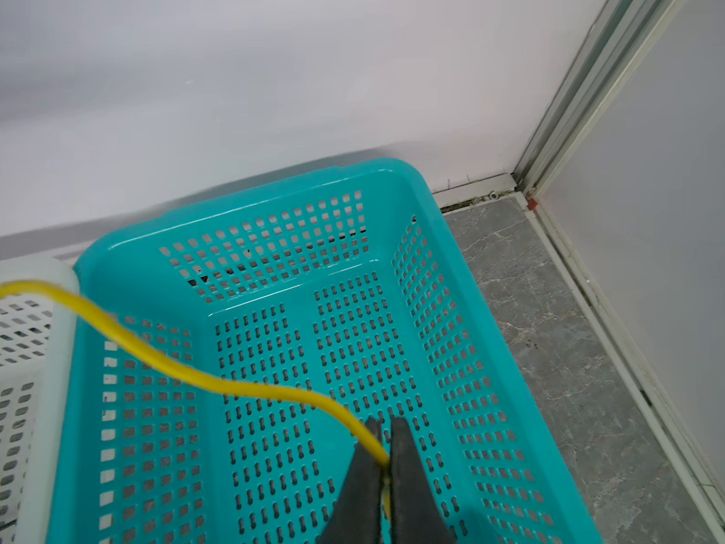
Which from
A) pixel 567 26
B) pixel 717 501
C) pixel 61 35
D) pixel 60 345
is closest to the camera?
pixel 61 35

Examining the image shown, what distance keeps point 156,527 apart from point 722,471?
47.5 centimetres

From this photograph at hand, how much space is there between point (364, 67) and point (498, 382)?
0.229 m

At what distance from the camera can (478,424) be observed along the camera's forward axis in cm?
22.3

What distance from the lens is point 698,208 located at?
22.9 centimetres

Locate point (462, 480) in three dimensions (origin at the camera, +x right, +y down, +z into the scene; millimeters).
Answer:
(83, 160, 251)

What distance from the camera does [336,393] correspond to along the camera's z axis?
28.2 cm

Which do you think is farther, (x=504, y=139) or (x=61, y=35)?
(x=504, y=139)

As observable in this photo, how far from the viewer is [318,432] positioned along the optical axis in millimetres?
271

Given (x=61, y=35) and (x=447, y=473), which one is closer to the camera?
(x=61, y=35)

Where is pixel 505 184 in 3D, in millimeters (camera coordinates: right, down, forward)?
(191, -109, 388)

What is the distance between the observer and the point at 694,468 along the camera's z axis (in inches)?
11.14

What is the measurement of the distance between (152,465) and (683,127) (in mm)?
461

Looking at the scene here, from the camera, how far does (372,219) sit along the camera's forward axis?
0.934ft

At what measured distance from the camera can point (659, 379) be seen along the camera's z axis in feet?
1.016

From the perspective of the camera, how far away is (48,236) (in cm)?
28.0

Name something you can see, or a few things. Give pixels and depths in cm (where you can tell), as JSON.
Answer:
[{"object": "yellow cable", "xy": [226, 386]}, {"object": "teal basket", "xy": [250, 202], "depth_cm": 24.3}]

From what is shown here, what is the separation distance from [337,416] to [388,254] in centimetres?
22.3
